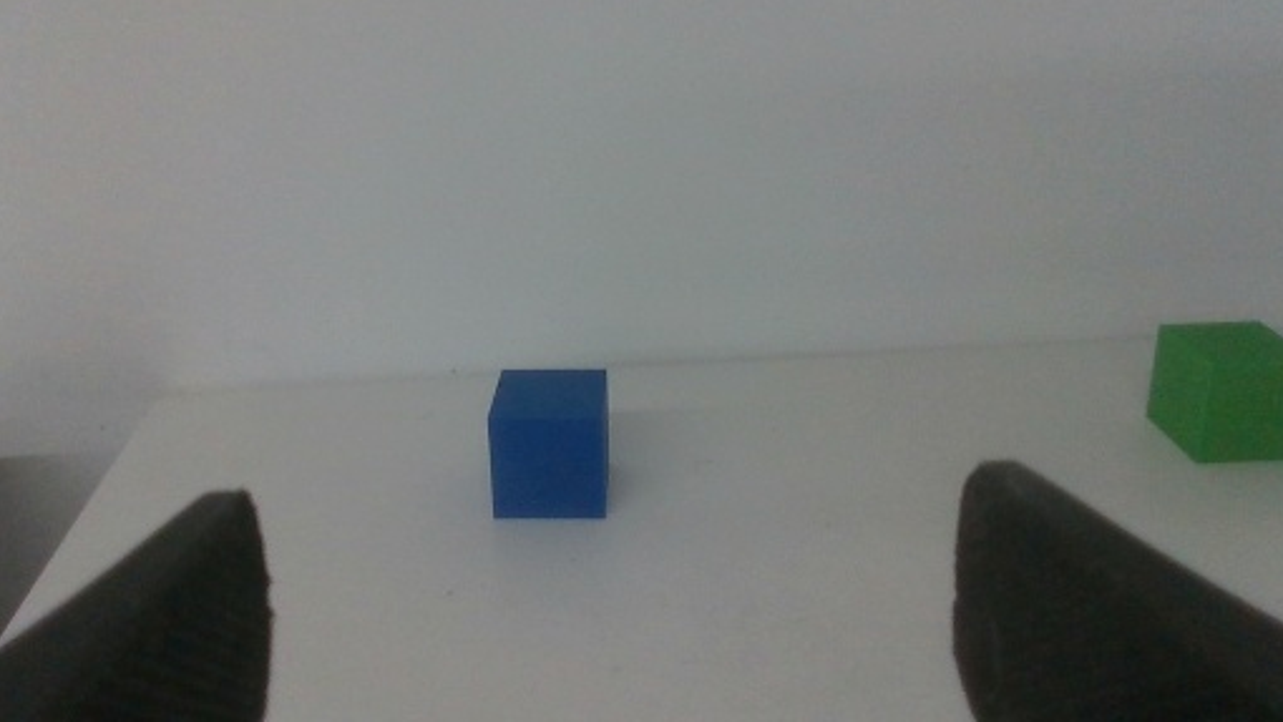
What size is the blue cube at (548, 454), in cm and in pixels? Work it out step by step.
Physical size ≈ 6.7 cm
Endpoints: (548, 371), (548, 516)
Size in pixels = 516 - 371 = 145 px
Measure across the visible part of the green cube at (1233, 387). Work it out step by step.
Physical size ≈ 6.8 cm
Endpoints: (1233, 323), (1233, 459)
Size in pixels = 459 - 323 = 136 px
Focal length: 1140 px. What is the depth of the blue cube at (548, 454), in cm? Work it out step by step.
Depth = focal length · physical size / size in pixels = 1140 · 6.7 / 145 = 52.7 cm
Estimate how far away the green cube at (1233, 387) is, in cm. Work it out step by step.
Depth = focal length · physical size / size in pixels = 1140 · 6.8 / 136 = 57.0 cm
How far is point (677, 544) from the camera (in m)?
0.50
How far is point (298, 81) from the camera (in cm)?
61.0
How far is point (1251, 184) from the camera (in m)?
0.65
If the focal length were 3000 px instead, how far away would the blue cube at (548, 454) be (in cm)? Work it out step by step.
Depth = focal length · physical size / size in pixels = 3000 · 6.7 / 145 = 138.6 cm
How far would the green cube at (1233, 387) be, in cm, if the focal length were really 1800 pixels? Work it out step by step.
Depth = focal length · physical size / size in pixels = 1800 · 6.8 / 136 = 90.0 cm
